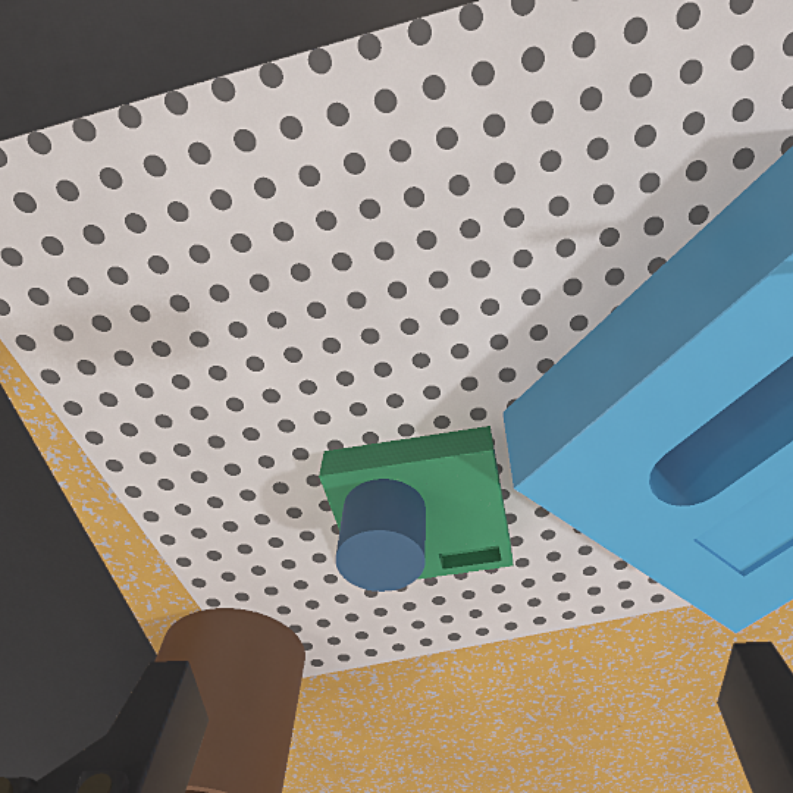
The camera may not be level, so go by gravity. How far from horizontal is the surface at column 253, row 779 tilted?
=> 90°.
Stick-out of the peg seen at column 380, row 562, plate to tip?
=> 33 mm.
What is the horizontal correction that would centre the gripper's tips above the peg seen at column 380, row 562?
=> 115 mm.
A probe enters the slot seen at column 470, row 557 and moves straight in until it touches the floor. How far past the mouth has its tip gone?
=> 9 mm.
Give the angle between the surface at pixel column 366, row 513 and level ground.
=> 90°.
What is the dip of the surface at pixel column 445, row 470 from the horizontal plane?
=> 0°.
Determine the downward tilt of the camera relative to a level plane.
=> 55°.
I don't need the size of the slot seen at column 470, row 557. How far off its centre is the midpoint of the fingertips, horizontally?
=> 146 mm.
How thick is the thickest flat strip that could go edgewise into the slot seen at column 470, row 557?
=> 12 mm.
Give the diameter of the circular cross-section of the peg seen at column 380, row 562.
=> 39 mm.
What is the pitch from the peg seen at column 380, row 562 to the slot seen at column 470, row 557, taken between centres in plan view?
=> 54 mm.
